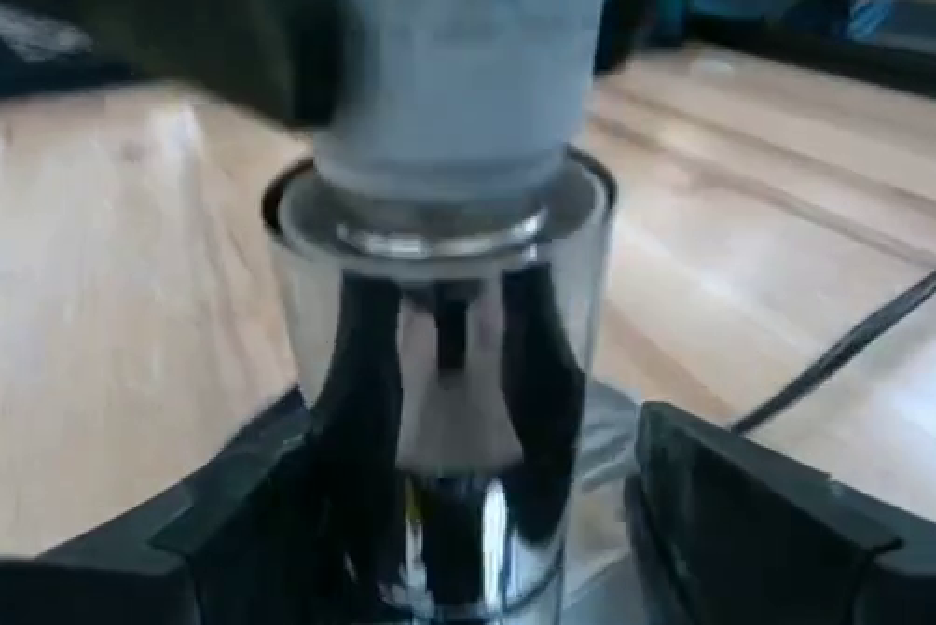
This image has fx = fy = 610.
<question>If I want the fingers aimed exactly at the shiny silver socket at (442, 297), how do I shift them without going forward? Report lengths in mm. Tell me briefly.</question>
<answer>I'd say 9 mm left and 38 mm up.</answer>
